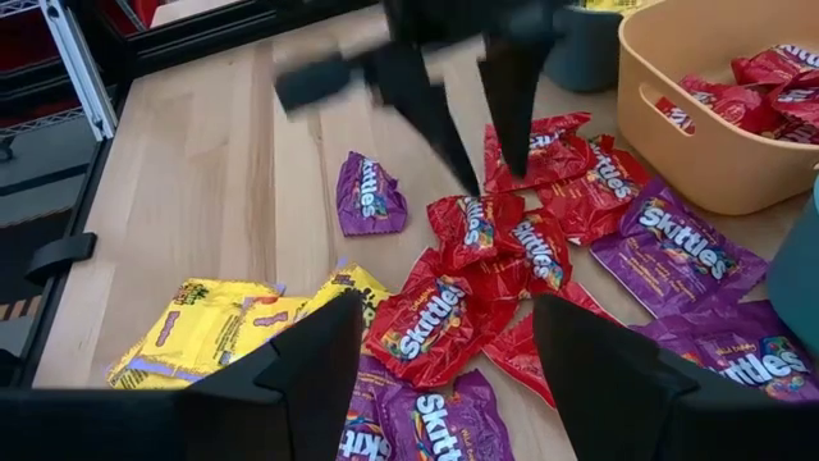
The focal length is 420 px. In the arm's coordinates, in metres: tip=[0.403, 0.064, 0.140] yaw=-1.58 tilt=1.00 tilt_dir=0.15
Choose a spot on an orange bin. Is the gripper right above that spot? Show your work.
Orange bin: at (735, 170)
Where the gripper would land: (496, 420)
Error right in the picture ≈ 0.144 m
Error up in the picture ≈ 0.110 m
Picture right, in the arm's axes = (cos(yaw), sin(yaw)) = (cos(-1.58), sin(-1.58)) = (-0.009, -1.000)
Picture up, in the arm's axes = (-sin(yaw), cos(yaw)) = (1.000, -0.009)
Move = error right * picture right + error up * picture up = 0.144 * (-0.009, -1.000) + 0.110 * (1.000, -0.009) = (0.109, -0.145) m
Target = tip + move = (0.403, 0.064) + (0.109, -0.145) = (0.512, -0.081) m
Distance to move = sqrt(0.109^2 + (-0.145)^2) = 0.181 m
Lined up (within 0.02 m)? 0.181 >= 0.02, so no
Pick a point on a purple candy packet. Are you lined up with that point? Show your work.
Purple candy packet: at (444, 428)
Where the gripper would land: (496, 420)
Error right in the picture ≈ -0.026 m
Error up in the picture ≈ -0.005 m
Picture right, in the arm's axes = (cos(yaw), sin(yaw)) = (cos(-1.58), sin(-1.58)) = (-0.009, -1.000)
Picture up, in the arm's axes = (-sin(yaw), cos(yaw)) = (1.000, -0.009)
Move = error right * picture right + error up * picture up = -0.026 * (-0.009, -1.000) + (-0.005) * (1.000, -0.009) = (-0.005, 0.026) m
Target = tip + move = (0.403, 0.064) + (-0.005, 0.026) = (0.398, 0.090) m
Distance to move = sqrt((-0.005)^2 + 0.026^2) = 0.026 m
Lined up (within 0.02 m)? 0.026 >= 0.02, so no
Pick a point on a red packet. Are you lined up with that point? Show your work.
Red packet: at (558, 160)
Where the gripper would land: (496, 420)
Error right in the picture ≈ 0.063 m
Error up in the picture ≈ 0.168 m
Picture right, in the arm's axes = (cos(yaw), sin(yaw)) = (cos(-1.58), sin(-1.58)) = (-0.009, -1.000)
Picture up, in the arm's axes = (-sin(yaw), cos(yaw)) = (1.000, -0.009)
Move = error right * picture right + error up * picture up = 0.063 * (-0.009, -1.000) + 0.168 * (1.000, -0.009) = (0.167, -0.065) m
Target = tip + move = (0.403, 0.064) + (0.167, -0.065) = (0.570, -0.001) m
Distance to move = sqrt(0.167^2 + (-0.065)^2) = 0.179 m
Lined up (within 0.02 m)? 0.179 >= 0.02, so no
